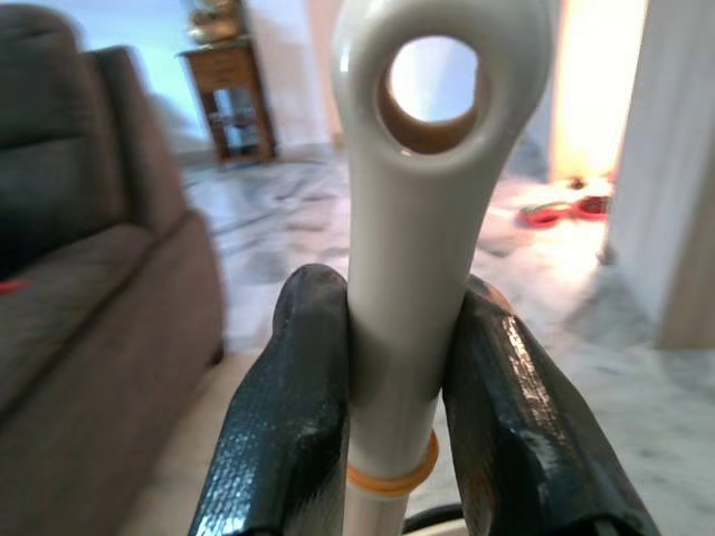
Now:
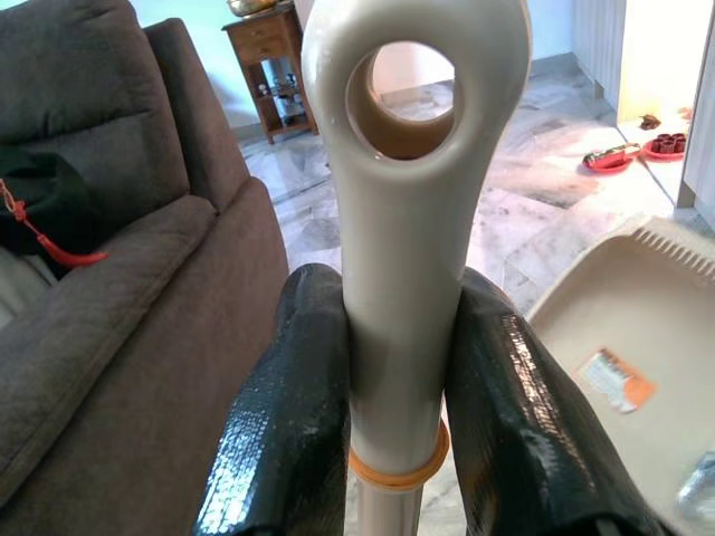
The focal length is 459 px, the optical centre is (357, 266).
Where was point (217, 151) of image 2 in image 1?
[157, 181]
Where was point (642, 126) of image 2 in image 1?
[572, 186]
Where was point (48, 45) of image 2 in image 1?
out of view
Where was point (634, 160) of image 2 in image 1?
[563, 217]
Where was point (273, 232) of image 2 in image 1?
[211, 266]
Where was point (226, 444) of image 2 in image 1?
on the gripper
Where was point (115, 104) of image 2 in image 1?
[48, 126]
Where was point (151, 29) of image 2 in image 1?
[96, 53]
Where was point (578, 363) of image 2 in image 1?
hidden
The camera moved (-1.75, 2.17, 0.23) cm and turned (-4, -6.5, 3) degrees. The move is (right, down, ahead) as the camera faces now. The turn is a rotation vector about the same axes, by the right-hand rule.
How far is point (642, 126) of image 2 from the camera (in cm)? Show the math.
In image 1: (572, 186)
Lens distortion: small
With the camera's turn undone = (572, 186) rotated by (4, 6.5, -3) degrees = (638, 133)
Disparity in y = 133 - 126 = 7 px, too small to triangulate
Depth by eye ≈ 164.7 cm
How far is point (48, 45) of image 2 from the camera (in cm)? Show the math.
In image 1: out of view, so can't triangulate
Depth by eye ≈ 80.5 cm
